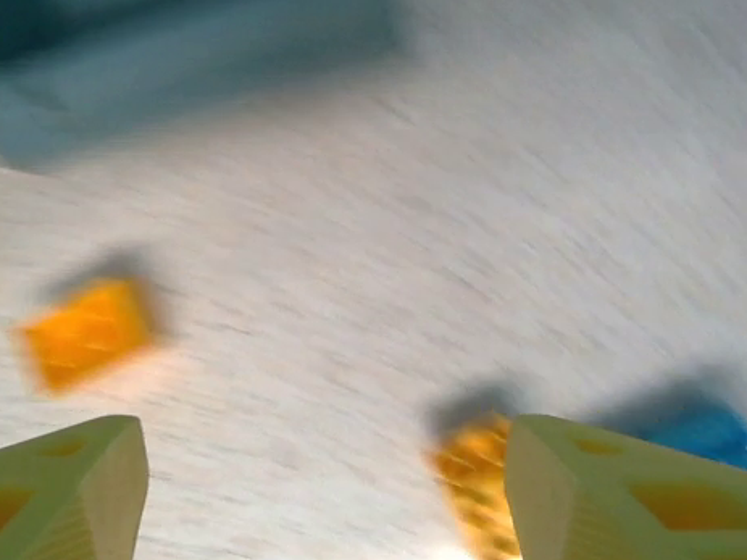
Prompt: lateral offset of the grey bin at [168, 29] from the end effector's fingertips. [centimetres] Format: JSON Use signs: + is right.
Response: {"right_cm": -4.8}

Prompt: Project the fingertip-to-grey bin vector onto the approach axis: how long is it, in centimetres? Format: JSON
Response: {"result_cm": 13.6}

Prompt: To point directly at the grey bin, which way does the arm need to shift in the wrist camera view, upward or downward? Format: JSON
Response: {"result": "up"}

